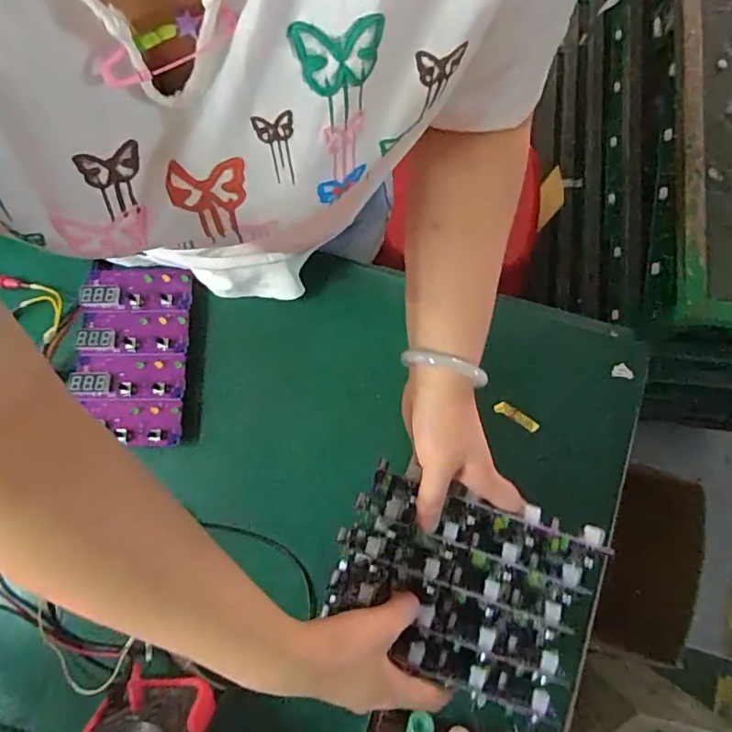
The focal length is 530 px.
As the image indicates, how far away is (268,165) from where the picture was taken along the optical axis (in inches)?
10.24

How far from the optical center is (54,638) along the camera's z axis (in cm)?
48.8

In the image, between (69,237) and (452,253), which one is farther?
(452,253)

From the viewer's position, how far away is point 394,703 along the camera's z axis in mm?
365

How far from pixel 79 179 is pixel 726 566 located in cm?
147.8

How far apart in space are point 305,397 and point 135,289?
0.699ft

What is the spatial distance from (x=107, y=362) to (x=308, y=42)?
420 millimetres

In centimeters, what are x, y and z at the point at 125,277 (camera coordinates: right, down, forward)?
(-25.7, -9.4, 56.4)

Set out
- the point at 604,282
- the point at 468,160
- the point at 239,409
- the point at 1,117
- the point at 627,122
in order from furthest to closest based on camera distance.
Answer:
the point at 604,282, the point at 627,122, the point at 239,409, the point at 468,160, the point at 1,117

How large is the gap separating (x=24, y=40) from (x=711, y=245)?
61.0 centimetres

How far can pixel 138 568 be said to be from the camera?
0.276 metres

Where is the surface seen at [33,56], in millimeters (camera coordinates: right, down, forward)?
(-121, -113, 192)

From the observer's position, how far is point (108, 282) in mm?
563

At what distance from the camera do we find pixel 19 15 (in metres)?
0.182

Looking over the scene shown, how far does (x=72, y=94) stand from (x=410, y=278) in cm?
24.7

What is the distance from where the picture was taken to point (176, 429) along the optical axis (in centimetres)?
53.4

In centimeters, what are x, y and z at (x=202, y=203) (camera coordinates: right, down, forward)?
(-8.4, -8.4, 27.1)

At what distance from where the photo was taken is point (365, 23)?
0.213 m

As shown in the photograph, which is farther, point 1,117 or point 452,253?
point 452,253

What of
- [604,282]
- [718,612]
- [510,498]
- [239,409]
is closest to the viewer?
[510,498]

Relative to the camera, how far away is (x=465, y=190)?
1.192 feet

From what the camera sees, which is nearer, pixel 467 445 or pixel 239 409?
pixel 467 445

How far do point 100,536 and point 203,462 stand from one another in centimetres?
26.8
